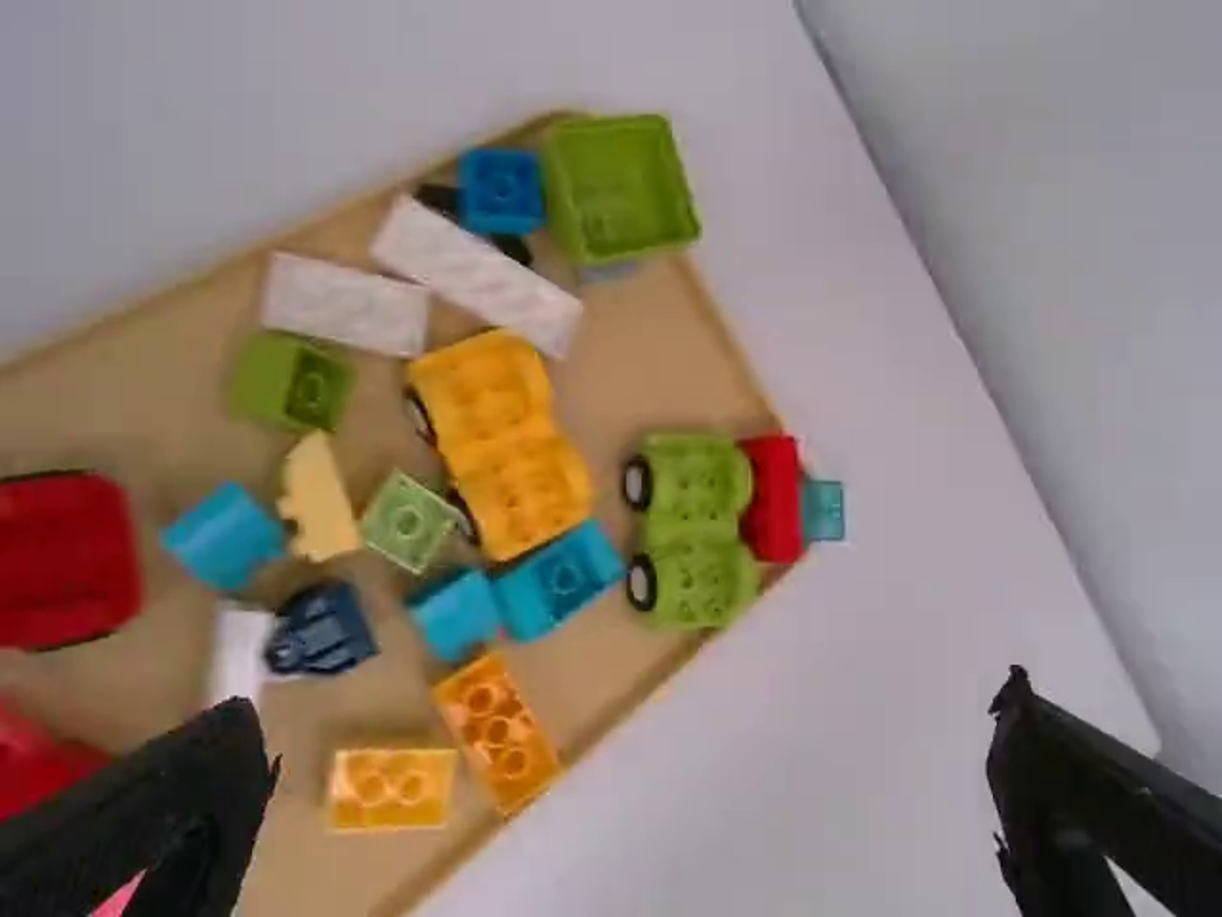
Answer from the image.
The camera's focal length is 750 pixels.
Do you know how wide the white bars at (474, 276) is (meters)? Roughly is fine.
0.03 meters
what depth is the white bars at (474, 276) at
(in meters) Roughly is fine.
0.34 meters
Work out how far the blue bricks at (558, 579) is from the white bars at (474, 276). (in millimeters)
144 millimeters
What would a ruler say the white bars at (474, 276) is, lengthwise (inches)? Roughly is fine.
4 inches
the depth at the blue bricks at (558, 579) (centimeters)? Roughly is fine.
34 centimeters
